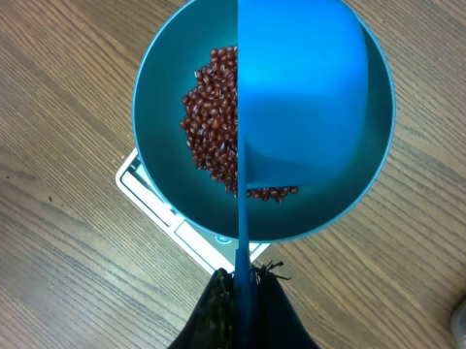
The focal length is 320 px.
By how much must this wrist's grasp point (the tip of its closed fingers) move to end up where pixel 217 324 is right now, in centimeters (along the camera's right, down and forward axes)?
(-0.9, -0.4, -3.1)

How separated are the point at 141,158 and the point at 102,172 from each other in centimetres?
13.8

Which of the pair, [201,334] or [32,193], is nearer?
[201,334]

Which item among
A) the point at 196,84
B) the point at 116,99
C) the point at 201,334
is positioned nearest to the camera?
the point at 201,334

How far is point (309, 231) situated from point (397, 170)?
139mm

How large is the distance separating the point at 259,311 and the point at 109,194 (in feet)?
0.94

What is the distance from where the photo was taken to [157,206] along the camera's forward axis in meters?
0.31

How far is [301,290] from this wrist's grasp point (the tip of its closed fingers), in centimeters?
23.0

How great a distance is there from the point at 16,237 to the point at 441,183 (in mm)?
434

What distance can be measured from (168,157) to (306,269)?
17.1 cm

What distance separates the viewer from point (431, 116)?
0.27 m

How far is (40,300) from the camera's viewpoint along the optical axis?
0.35 m

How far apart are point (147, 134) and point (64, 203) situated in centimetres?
17.5

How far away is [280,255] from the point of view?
0.995ft

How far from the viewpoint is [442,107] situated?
10.61 inches

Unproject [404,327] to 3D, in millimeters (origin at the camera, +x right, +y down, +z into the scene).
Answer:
(163, 146, 287)

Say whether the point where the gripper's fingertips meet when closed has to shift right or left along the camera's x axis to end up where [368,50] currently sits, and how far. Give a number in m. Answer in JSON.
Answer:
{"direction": "right", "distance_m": 0.076}

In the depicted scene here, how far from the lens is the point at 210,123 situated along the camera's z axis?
248mm

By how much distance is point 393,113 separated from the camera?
0.18 meters

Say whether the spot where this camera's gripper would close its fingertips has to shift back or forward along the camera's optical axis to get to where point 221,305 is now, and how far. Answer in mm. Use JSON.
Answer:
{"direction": "back", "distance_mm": 23}

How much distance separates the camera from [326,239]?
0.29 m

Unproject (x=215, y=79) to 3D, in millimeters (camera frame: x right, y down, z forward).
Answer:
(-13, -74, 248)

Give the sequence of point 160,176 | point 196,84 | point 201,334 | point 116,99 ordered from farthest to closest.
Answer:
point 116,99
point 196,84
point 160,176
point 201,334

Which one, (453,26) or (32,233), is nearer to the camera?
(453,26)

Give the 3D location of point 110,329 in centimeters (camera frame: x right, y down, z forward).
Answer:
(-12.9, 16.4, 33.9)

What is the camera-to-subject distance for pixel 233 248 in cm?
29.2

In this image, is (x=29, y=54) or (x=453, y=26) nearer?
(x=453, y=26)
